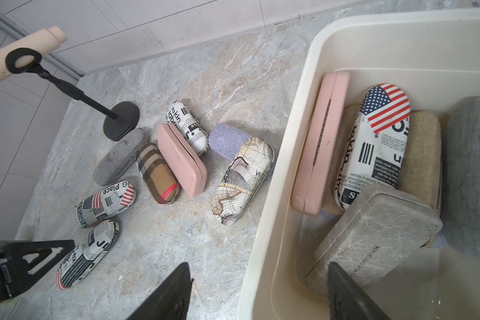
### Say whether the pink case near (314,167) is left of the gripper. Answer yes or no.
No.

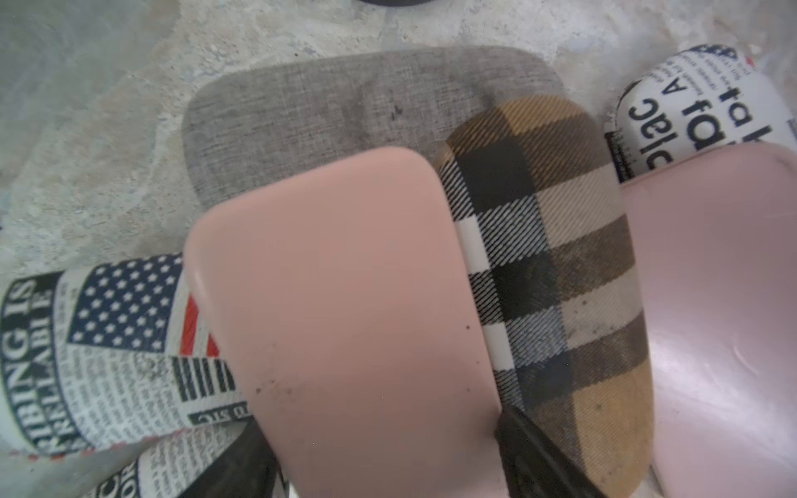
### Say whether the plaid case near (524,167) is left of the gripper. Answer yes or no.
No.

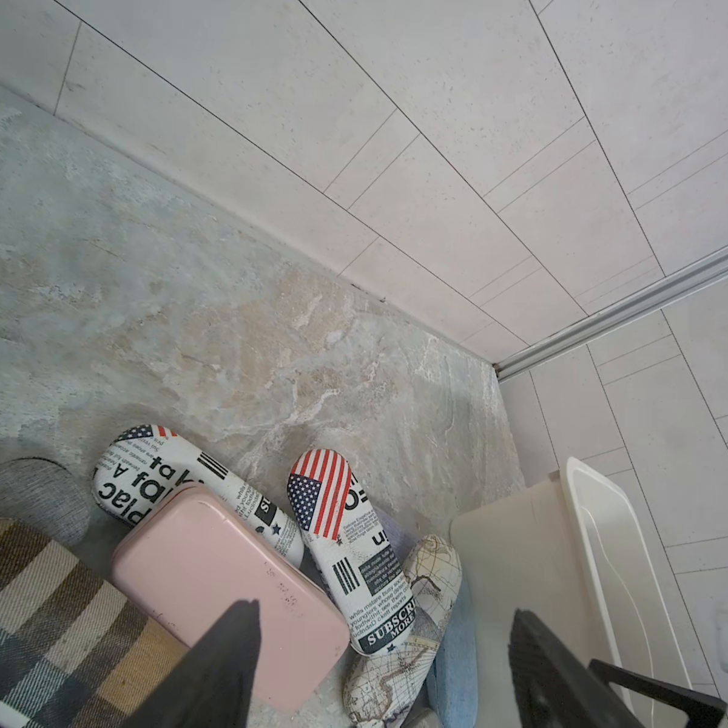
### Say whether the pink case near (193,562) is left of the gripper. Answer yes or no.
Yes.

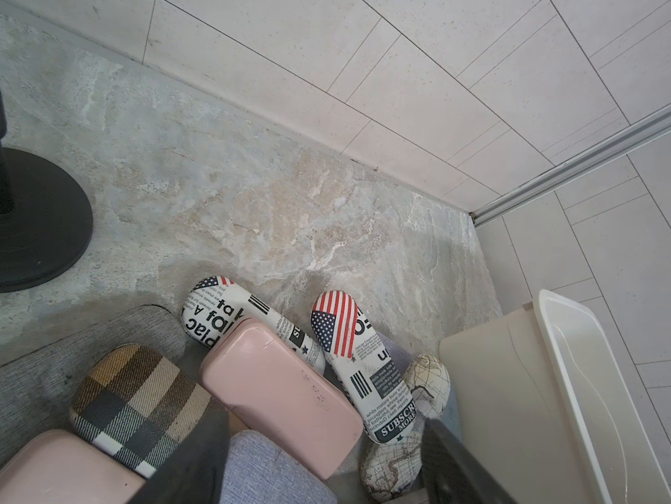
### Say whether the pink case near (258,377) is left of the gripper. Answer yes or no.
Yes.

